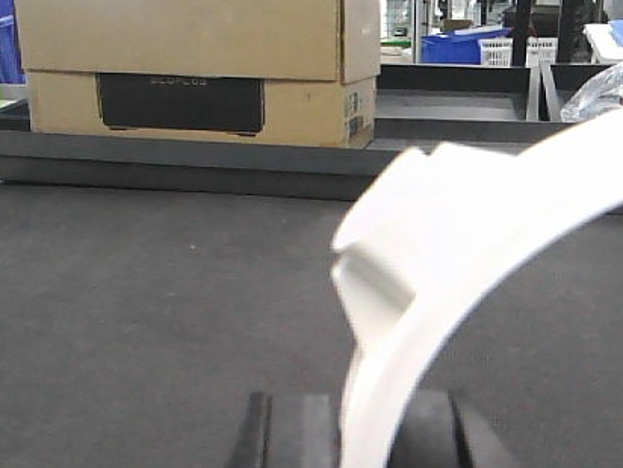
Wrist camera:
Along the camera's viewing axis, the PVC pipe at (x=510, y=208) is 0.084 metres out.
Relative to the camera, pixel (x=56, y=182) sits at a depth of 1.127 metres.
Pixel (x=561, y=58) and the PVC pipe at (x=510, y=208) are 1.911 metres apart.
Pixel (x=297, y=282) and pixel (x=458, y=388) are 0.272 metres apart.
